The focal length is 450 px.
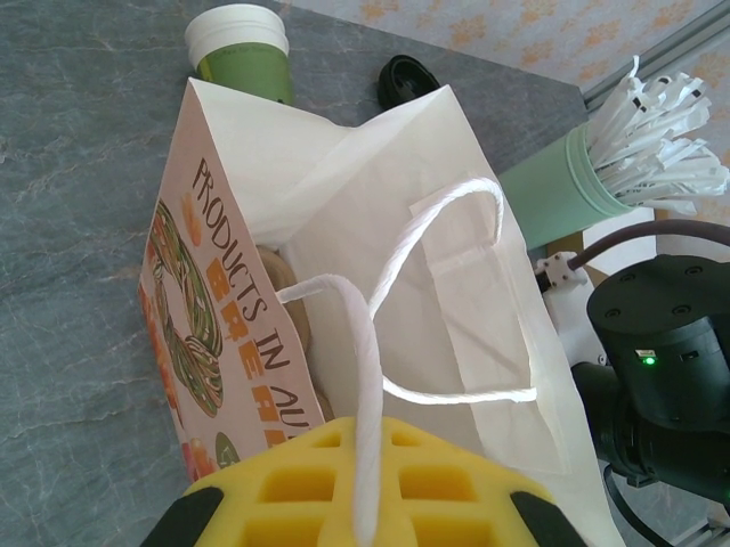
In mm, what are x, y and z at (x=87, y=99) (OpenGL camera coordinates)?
(-228, 147, -373)

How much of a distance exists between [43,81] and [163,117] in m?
0.091

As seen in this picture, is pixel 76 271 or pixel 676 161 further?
pixel 676 161

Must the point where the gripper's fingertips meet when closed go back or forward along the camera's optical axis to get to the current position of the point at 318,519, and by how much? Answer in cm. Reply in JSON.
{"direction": "back", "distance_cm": 3.5}

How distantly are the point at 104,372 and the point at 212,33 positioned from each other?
28.3 cm

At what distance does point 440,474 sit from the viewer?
72mm

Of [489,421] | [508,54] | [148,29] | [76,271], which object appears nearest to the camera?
[489,421]

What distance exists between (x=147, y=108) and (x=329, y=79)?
20.5cm

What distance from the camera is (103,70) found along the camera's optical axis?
0.386m

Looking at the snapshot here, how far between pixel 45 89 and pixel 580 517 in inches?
17.96

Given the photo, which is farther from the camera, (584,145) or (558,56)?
(558,56)

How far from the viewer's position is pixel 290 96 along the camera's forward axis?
1.293ft

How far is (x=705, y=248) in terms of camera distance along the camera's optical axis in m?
0.689

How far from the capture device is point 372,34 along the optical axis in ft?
1.844

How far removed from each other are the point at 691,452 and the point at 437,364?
5.32 inches

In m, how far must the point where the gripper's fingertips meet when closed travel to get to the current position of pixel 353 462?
0.023

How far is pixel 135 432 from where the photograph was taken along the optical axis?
32.7cm

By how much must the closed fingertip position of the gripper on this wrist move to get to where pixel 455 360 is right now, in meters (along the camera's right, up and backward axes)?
(0.039, -0.001, -0.095)

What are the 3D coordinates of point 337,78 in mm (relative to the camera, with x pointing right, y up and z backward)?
(-26, 226, -514)

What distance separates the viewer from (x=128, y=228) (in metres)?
0.362

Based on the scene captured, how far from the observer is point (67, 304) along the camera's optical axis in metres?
0.328

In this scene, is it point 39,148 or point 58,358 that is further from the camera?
point 39,148

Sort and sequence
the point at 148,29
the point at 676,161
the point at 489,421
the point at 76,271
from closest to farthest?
the point at 489,421 < the point at 76,271 < the point at 676,161 < the point at 148,29

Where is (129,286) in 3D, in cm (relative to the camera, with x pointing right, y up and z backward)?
(-18.1, -0.9, -35.1)

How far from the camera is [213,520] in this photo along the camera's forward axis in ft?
0.188

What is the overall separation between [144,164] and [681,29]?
78.5cm

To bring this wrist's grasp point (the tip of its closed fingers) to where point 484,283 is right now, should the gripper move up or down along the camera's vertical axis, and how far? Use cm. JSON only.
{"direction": "up", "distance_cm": 3.1}
